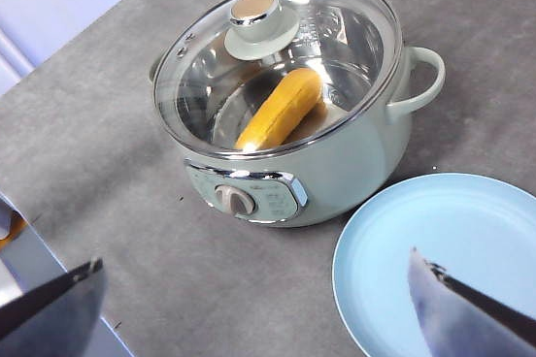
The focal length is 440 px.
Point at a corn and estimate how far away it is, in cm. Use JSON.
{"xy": [295, 95], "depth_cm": 44.5}
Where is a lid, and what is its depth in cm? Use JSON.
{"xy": [329, 26], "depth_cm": 46.5}
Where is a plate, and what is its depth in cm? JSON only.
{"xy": [496, 238], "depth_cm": 39.6}
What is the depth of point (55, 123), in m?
0.703
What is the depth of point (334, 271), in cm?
40.4
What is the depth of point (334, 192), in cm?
40.2
